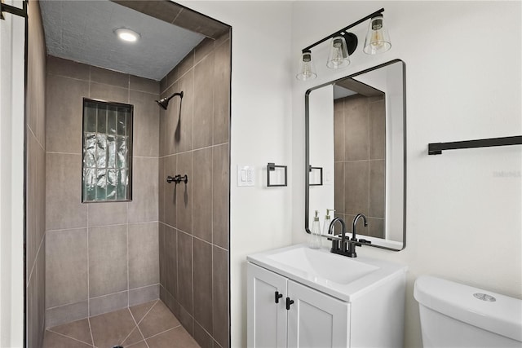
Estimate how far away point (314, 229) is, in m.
1.708
